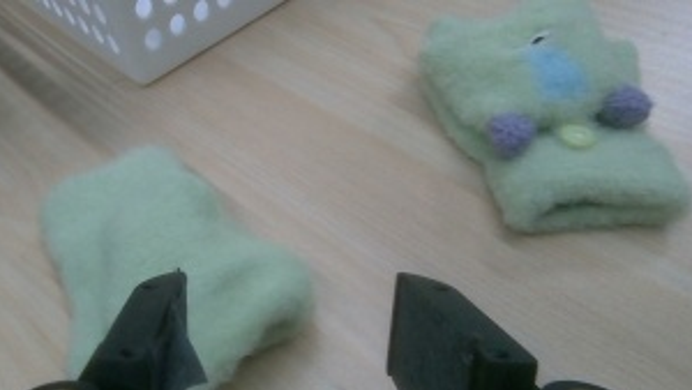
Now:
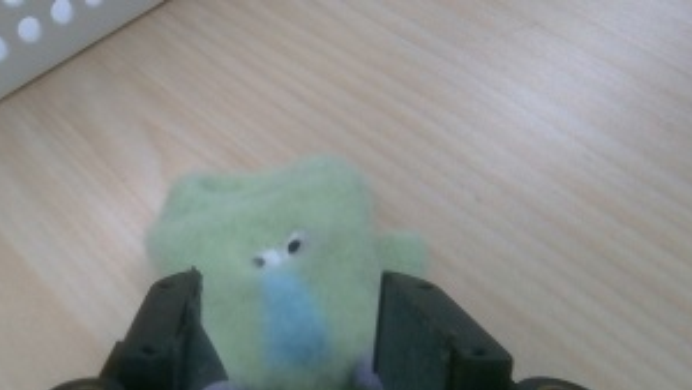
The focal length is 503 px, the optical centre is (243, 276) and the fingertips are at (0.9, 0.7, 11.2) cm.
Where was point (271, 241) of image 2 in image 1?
[518, 40]
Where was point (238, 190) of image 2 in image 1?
[486, 18]
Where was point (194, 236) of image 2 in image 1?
[461, 40]
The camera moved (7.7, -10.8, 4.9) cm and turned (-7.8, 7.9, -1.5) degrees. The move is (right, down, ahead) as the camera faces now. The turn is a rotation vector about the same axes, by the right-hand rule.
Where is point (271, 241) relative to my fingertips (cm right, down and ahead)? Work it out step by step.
In image 1: (518, 40)
Lens distortion: small
Without the rotation = (518, 40) rotated by (7.8, -7.9, 1.5) degrees = (457, -24)
Shift in y = -24 - 241 = -265 px
Pixels from centre = -24 - 276 = -300 px
Depth = (focal length * move down - pixels from centre * move ahead) / shift = (503 * (-10.8) - (-300) * 4.9) / (-265) = (-5432.4 - (-1470)) / (-265) = -3962.4 / (-265) = 15.0 cm
Right of the camera = (x - centre x) * depth / focal length = (271 - 243) * 15.0 / 503 = 0.8 cm
Down from the camera = (y - centre y) * depth / focal length = (241 - 276) * 15.0 / 503 = -1.0 cm
From the fingertips = (right, down, depth) - fingertips = (0.8, -1.0, 15.0) - (0.9, 0.7, 11.2) = (-0.1, -1.7, 3.8) cm
If I closed now, would that point be between the fingertips? no
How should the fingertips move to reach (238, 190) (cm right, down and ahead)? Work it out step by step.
In image 1: (486, 18)
Lens distortion: small
Without the rotation = (486, 18) rotated by (7.8, -7.9, 1.5) degrees = (428, -51)
Shift in y = -51 - 190 = -241 px
Pixels from centre = -51 - 276 = -327 px
Depth = (focal length * move down - pixels from centre * move ahead) / shift = (503 * (-10.8) - (-327) * 4.9) / (-241) = (-5432.4 - (-1602.3)) / (-241) = -3830.1 / (-241) = 15.9 cm
Right of the camera = (x - centre x) * depth / focal length = (238 - 243) * 15.9 / 503 = -0.2 cm
Down from the camera = (y - centre y) * depth / focal length = (190 - 276) * 15.9 / 503 = -2.7 cm
From the fingertips = (right, down, depth) - fingertips = (-0.2, -2.7, 15.9) - (0.9, 0.7, 11.2) = (-1.1, -3.4, 4.7) cm
If I closed now, would that point be between the fingertips? no
